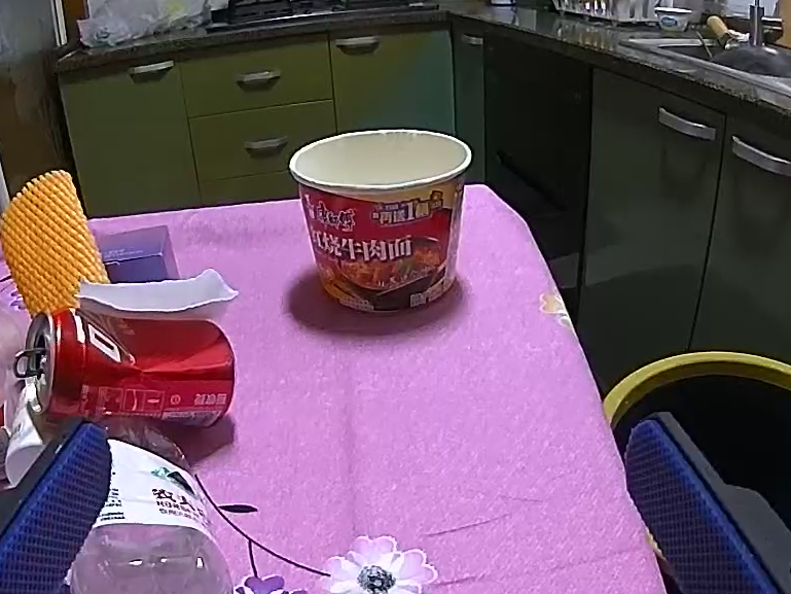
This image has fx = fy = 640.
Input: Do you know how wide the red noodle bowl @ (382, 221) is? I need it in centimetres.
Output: Approx. 11 centimetres.
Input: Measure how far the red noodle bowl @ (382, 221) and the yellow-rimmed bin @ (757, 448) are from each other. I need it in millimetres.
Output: Approx. 362 millimetres.
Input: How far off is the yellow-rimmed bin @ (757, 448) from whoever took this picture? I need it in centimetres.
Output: Approx. 43 centimetres.
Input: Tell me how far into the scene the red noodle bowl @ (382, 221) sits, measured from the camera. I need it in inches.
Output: Approx. 17 inches.
